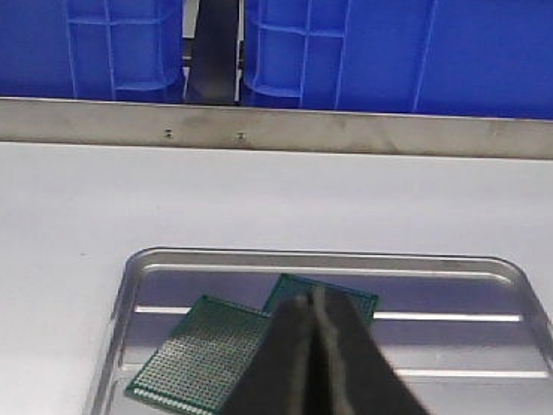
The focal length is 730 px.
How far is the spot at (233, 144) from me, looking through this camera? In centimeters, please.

59.1 centimeters

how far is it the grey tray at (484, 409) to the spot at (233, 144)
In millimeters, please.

305 millimeters

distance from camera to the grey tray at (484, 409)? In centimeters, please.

35.9 centimeters

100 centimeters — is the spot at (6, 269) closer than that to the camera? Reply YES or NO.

YES

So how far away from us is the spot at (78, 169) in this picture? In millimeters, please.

546 millimeters

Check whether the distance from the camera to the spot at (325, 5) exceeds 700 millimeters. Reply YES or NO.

NO

